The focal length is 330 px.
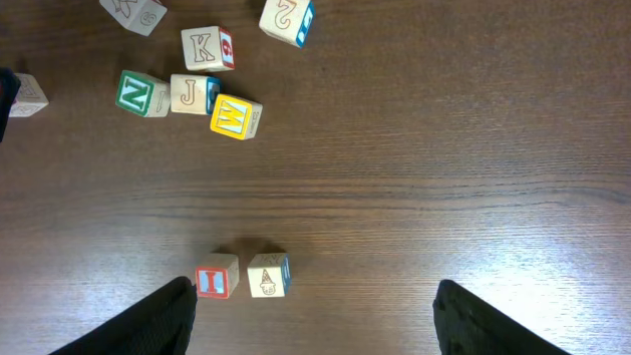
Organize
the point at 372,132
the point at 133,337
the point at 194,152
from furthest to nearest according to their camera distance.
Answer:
the point at 194,152 > the point at 372,132 > the point at 133,337

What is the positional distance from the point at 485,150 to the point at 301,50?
177 mm

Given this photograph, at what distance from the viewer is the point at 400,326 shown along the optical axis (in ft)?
1.026

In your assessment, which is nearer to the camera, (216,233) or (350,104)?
(350,104)

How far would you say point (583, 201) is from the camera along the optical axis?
273 mm

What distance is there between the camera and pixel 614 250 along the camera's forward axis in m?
0.278

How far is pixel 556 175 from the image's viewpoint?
272 mm

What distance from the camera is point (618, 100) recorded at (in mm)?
256

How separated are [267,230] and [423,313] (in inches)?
6.61

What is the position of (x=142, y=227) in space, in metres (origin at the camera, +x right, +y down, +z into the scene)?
(-0.173, 0.050, 0.323)

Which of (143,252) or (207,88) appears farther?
(143,252)

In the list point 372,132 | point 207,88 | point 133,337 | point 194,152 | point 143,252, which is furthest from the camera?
point 143,252

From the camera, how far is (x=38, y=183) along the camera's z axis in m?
0.327

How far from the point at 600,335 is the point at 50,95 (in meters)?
0.556

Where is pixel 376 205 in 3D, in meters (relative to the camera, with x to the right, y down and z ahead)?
(0.055, 0.025, 0.293)

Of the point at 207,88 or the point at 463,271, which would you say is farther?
the point at 463,271

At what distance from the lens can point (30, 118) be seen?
315 millimetres

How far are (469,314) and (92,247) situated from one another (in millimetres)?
375

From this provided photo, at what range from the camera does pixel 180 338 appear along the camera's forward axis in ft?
0.279

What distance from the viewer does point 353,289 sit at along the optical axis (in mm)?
311

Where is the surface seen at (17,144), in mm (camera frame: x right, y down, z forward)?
(-299, -33, 322)

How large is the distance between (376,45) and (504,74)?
105 millimetres

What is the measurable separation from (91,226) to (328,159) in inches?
9.97
